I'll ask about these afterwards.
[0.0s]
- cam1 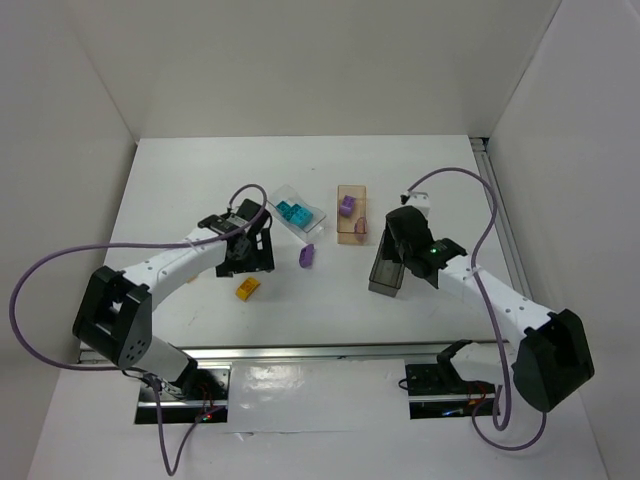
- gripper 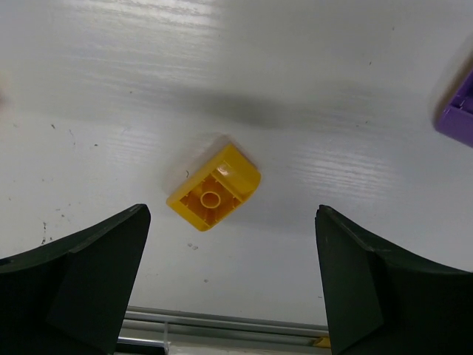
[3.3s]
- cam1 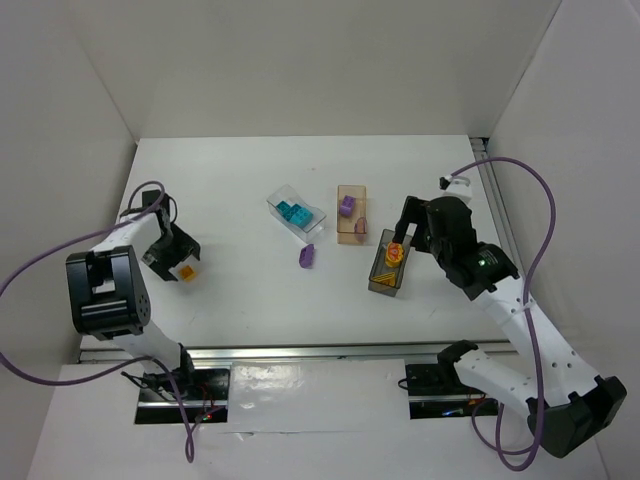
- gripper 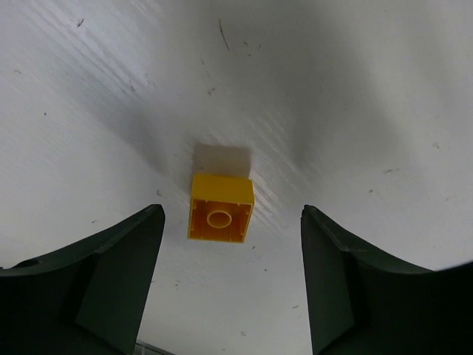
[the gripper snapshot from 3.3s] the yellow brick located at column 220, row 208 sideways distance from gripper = Left by 2 mm
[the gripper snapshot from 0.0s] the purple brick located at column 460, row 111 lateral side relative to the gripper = Right
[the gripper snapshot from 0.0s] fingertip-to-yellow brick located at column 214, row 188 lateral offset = Left by 8 mm
